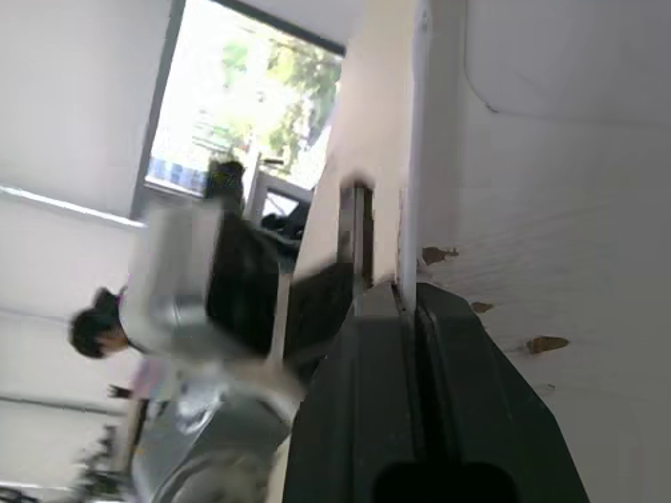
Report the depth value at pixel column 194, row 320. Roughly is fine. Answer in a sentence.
The image puts pixel column 194, row 320 at a depth of 15 cm.

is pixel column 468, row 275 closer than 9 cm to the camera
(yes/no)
No.

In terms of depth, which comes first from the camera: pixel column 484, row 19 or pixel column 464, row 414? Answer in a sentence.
Between pixel column 464, row 414 and pixel column 484, row 19, the nearer to the camera turns out to be pixel column 464, row 414.

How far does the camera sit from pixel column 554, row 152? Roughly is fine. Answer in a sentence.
Judging by eye, pixel column 554, row 152 is 13 cm from the camera.

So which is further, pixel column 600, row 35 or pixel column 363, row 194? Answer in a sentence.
Of pixel column 600, row 35 and pixel column 363, row 194, the one with the larger depth is pixel column 600, row 35.

